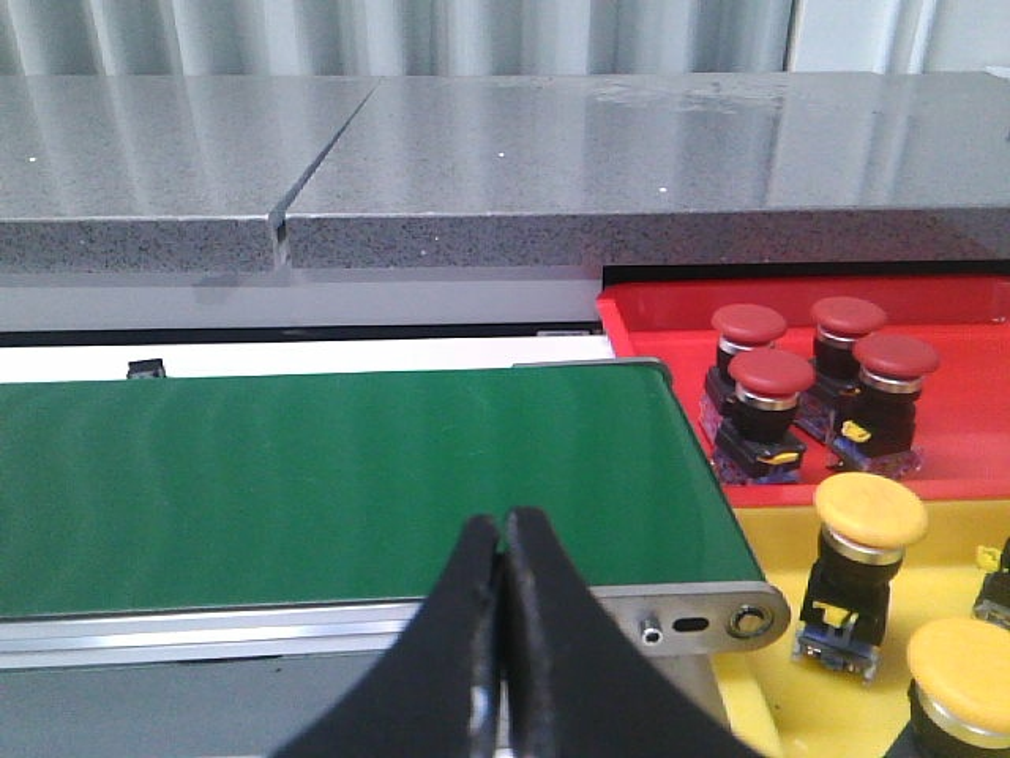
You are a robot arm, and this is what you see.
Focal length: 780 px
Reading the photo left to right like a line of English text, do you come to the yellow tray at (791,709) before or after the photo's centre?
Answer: after
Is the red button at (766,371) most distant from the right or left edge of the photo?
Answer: left
